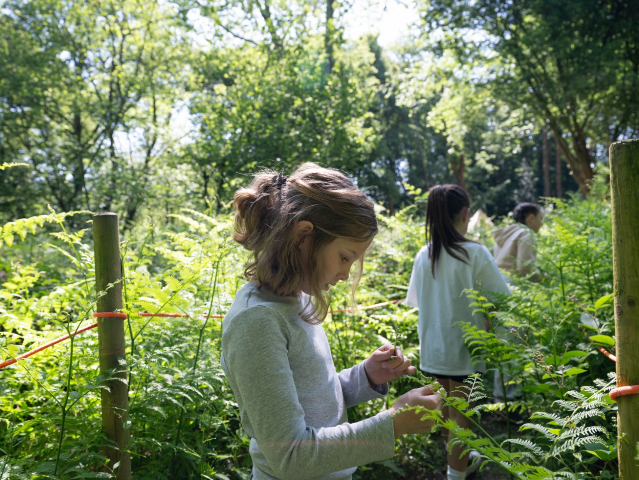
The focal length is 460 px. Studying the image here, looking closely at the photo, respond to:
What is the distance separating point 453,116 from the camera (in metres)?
16.3

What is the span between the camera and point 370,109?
35250 millimetres

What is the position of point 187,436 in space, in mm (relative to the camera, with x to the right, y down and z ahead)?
(-696, 1037, 2445)

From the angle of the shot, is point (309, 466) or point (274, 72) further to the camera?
point (274, 72)

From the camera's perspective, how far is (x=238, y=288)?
10.1 feet

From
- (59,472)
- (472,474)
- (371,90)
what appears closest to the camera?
(59,472)

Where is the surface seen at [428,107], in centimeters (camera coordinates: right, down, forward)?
(828, -1004, 3509)

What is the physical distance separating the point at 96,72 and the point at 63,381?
1317 cm

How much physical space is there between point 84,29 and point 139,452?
1334cm

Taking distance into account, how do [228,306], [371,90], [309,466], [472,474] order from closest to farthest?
[309,466] → [228,306] → [472,474] → [371,90]

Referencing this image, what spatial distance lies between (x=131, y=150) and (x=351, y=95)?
6820 mm

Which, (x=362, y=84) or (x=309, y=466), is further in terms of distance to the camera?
(x=362, y=84)

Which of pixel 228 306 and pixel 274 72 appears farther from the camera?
pixel 274 72

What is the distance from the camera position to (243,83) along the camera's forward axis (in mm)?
11328

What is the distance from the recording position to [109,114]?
12.8 metres

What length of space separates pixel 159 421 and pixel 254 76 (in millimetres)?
10234

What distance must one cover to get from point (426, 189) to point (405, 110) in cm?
633

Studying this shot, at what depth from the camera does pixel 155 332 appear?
2.45m

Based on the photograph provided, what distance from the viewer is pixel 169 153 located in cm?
1361

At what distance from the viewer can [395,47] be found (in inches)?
1345

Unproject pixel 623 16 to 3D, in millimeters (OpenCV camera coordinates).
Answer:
(7955, -5845, 12125)

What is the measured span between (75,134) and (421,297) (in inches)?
506

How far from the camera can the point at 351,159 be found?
40.7 ft
